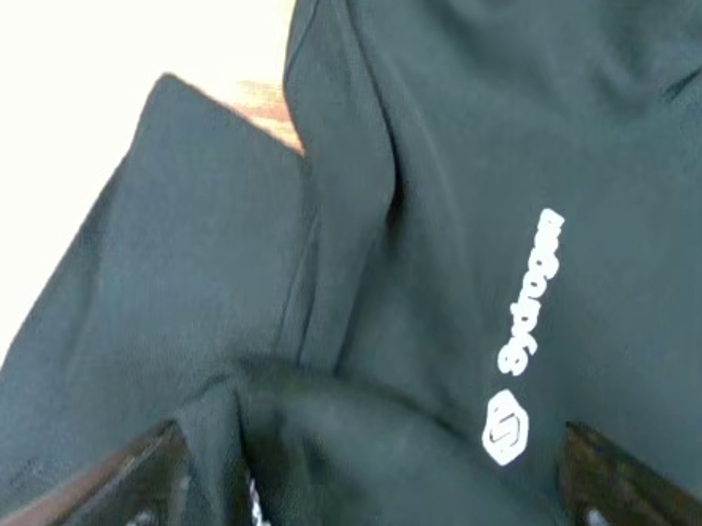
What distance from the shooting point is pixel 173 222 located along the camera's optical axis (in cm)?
16.9

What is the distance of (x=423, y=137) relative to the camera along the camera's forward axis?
183 mm

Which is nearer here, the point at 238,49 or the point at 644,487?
the point at 644,487

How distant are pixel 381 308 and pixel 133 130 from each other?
3.91 inches

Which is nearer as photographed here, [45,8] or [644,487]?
[644,487]

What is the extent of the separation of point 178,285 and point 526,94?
0.145 meters

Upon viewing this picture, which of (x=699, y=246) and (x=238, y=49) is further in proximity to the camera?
(x=699, y=246)

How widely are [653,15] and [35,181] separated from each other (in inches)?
9.39

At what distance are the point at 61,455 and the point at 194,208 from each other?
85mm

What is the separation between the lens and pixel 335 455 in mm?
160

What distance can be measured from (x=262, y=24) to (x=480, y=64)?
0.264 ft

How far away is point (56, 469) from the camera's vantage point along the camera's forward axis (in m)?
0.158

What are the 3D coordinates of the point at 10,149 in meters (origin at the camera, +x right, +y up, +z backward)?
(-0.104, 0.035, -0.161)

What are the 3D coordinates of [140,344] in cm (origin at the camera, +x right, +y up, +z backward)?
(-6.4, -2.5, -16.0)

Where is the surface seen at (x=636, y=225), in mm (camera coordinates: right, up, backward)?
(114, 15, -199)

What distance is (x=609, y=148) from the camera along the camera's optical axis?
0.203 meters

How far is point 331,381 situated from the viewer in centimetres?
16.5

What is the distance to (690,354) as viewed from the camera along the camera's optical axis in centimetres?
19.7

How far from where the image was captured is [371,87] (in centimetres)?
18.1

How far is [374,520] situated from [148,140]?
0.464 feet

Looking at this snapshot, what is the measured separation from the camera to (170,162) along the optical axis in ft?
0.562

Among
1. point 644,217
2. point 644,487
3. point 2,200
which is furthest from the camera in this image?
point 644,217

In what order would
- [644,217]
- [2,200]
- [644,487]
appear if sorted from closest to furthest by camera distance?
[644,487]
[2,200]
[644,217]
